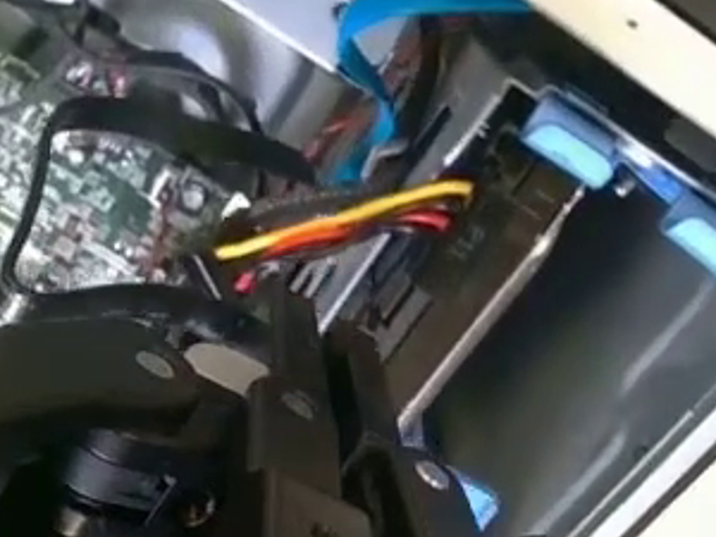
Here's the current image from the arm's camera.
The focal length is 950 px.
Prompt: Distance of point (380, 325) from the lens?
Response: 19.3 centimetres.

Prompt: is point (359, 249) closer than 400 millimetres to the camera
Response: Yes.

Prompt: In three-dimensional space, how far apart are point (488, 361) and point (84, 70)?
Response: 15.5 centimetres.

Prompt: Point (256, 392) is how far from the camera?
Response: 11.6 centimetres.

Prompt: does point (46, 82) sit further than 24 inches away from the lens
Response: No.

